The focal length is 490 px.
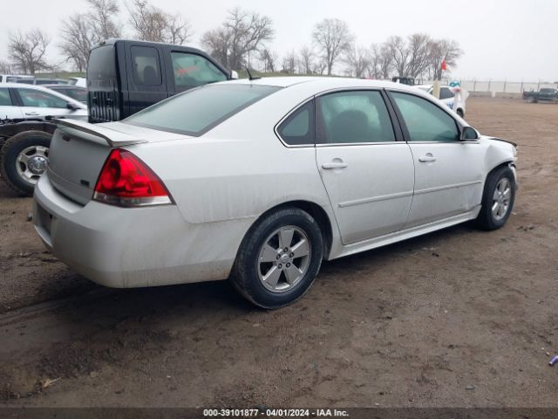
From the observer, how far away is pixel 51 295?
360 cm

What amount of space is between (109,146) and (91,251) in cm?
60

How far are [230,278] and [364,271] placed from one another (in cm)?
141

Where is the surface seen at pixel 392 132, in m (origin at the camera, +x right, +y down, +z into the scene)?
(0.93, -0.63, 4.02)

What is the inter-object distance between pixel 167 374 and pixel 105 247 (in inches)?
30.0

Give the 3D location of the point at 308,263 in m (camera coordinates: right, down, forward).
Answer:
(0.21, 0.38, 3.50)

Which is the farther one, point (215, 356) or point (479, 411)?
point (215, 356)

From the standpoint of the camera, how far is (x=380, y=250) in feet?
15.3

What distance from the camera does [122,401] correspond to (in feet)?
7.98

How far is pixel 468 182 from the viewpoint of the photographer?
15.4ft

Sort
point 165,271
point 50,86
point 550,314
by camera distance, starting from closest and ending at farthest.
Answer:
point 165,271
point 550,314
point 50,86

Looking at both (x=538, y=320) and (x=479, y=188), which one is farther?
(x=479, y=188)

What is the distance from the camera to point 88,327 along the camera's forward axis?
313cm

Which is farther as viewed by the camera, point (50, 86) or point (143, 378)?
point (50, 86)

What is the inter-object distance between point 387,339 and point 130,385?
1.53 meters

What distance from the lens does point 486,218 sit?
202 inches

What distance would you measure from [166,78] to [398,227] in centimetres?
400

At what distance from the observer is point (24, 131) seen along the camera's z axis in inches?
265

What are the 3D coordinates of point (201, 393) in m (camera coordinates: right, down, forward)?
(-0.39, 0.93, 2.51)

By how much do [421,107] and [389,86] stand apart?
42 centimetres

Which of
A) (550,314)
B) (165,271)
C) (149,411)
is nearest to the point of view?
(149,411)

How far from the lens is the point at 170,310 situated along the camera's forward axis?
341 centimetres

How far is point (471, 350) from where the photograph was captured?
2.95 metres
